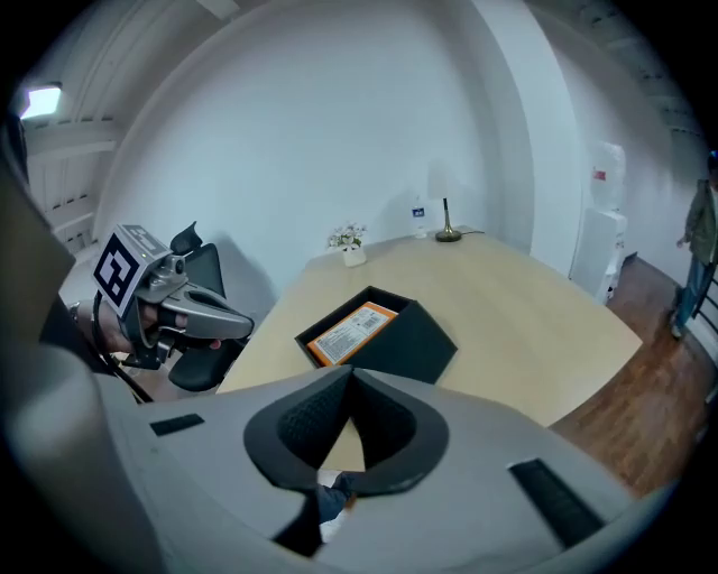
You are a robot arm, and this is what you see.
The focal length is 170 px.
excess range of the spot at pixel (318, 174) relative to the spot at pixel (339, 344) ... 54cm
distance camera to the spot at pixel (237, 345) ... 76cm
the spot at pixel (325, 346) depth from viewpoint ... 27cm
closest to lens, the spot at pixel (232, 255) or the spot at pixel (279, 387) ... The spot at pixel (279, 387)
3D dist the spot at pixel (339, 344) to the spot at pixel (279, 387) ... 20cm
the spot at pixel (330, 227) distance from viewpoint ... 96cm
